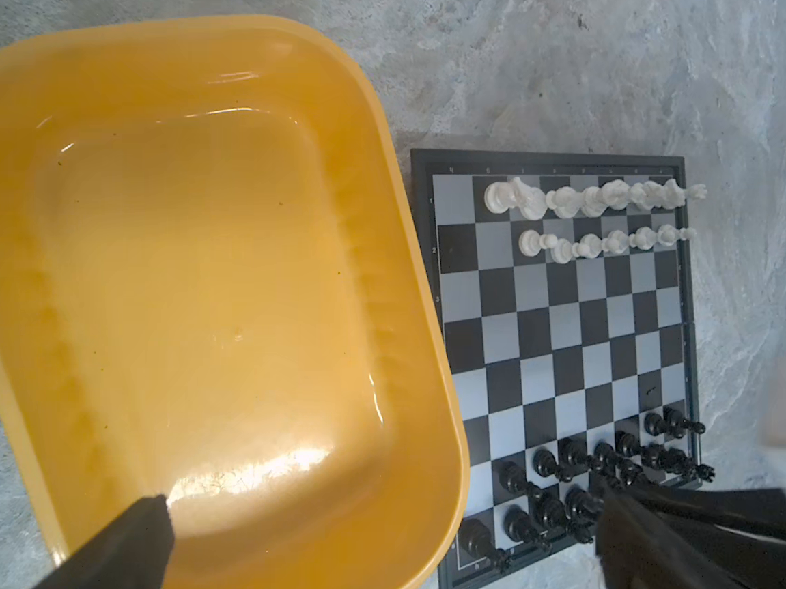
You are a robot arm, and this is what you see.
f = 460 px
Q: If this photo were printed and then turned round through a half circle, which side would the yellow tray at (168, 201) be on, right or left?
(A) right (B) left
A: A
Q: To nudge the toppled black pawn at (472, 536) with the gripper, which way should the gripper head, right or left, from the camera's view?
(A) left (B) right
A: B
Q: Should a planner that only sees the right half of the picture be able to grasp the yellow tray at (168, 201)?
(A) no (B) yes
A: A
